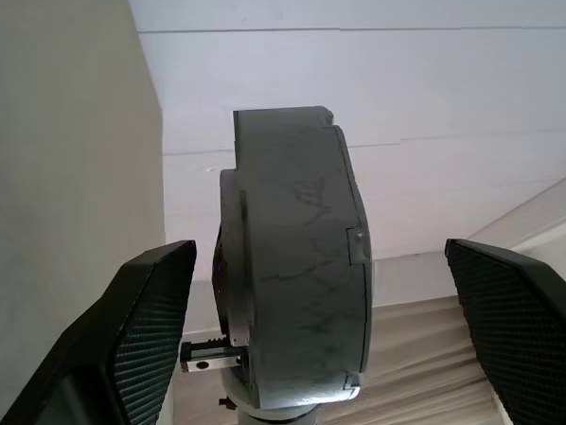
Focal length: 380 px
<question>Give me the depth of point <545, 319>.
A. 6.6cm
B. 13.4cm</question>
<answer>A</answer>
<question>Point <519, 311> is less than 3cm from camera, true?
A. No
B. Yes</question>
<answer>A</answer>
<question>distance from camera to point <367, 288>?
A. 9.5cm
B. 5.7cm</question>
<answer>A</answer>
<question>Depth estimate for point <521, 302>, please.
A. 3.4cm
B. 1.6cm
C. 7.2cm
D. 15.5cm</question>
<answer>C</answer>
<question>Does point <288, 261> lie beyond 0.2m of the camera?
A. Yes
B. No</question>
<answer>B</answer>
